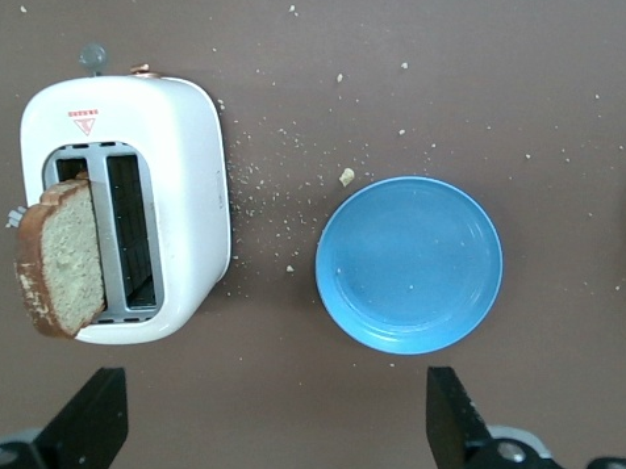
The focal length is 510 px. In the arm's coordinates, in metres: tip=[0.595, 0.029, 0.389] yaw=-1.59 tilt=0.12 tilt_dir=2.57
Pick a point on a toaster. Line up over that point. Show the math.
Toaster: pixel (126, 202)
Spot straight below the gripper: (323, 173)
Offset right in the image ≈ -0.164 m
Offset up in the image ≈ 0.000 m
Image right, in the arm's axes = (cos(yaw), sin(yaw)) = (cos(-1.59), sin(-1.59)) = (-0.019, -1.000)
Image up, in the arm's axes = (-sin(yaw), cos(yaw)) = (1.000, -0.019)
Move = offset right × image right + offset up × image up = -0.164 × (-0.019, -1.000) + 0.000 × (1.000, -0.019) = (0.003, 0.164) m
Target = tip + move = (0.595, 0.029) + (0.003, 0.164) = (0.598, 0.193) m
Length of the move = √(0.003² + 0.164²) = 0.164 m
Lined up before the move (within 0.02 m)? 0.164 ≥ 0.02, so no
